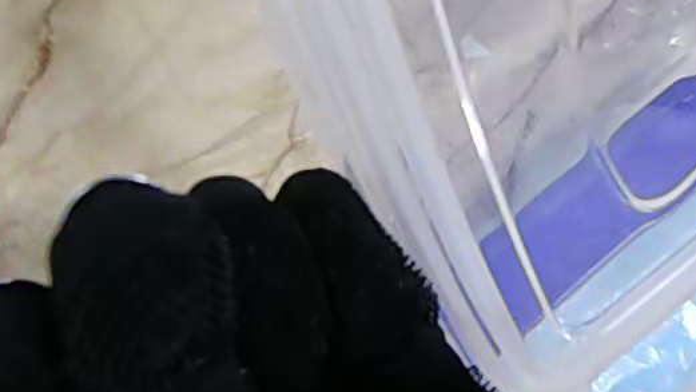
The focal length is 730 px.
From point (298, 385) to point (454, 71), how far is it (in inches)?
5.12

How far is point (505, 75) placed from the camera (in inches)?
8.55

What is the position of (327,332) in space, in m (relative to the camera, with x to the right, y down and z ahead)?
(-0.003, 0.019, 0.101)

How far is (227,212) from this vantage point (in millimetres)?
104

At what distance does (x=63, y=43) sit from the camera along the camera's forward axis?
0.14 metres

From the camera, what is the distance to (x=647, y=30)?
231 mm

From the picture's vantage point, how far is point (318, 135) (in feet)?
0.63

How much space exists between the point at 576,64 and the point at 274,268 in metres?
0.16

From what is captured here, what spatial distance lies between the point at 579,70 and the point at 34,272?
167mm

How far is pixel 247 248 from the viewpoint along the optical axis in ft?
0.33

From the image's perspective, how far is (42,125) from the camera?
0.15m

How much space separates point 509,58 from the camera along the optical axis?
8.44 inches

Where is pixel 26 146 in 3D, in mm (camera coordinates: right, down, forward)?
(-64, -10, 148)

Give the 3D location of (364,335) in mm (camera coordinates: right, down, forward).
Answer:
(2, 20, 102)

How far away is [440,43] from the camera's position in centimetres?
19.6
